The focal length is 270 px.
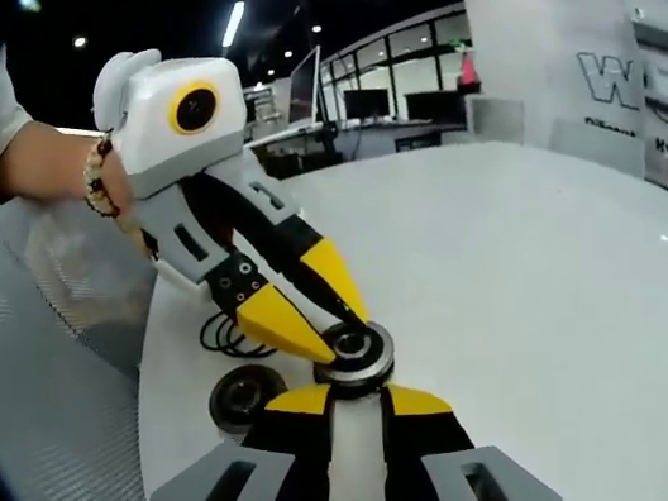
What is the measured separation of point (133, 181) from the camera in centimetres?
9.4

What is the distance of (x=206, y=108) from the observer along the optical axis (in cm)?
10.4

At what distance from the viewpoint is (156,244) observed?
0.366 feet

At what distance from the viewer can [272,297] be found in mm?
116

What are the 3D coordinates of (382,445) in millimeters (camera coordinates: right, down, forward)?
(19, 86, 94)

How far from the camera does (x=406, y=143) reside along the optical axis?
203.3 centimetres

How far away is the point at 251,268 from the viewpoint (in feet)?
0.40

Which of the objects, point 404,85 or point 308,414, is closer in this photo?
point 308,414

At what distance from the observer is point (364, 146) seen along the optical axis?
7.261 feet

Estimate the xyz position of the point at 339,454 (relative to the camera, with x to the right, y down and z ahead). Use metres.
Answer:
(0.000, 0.090, 0.093)

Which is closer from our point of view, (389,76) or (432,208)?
(432,208)

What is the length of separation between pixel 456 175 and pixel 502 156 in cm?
32.1

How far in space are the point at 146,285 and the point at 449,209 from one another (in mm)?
392

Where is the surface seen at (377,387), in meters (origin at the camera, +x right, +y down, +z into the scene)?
(0.020, 0.067, 0.117)

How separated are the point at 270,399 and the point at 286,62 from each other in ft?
17.80

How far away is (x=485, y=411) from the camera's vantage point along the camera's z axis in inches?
3.72

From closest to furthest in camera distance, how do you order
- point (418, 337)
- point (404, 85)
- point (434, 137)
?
point (418, 337) → point (434, 137) → point (404, 85)

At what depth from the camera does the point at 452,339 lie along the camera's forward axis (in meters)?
0.14

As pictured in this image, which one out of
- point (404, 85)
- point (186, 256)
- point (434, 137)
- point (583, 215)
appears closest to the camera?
point (186, 256)

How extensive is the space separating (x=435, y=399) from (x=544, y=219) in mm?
289

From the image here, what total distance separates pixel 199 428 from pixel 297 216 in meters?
0.13

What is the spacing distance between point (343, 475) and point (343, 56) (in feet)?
17.36

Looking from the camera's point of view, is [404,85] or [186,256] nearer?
[186,256]
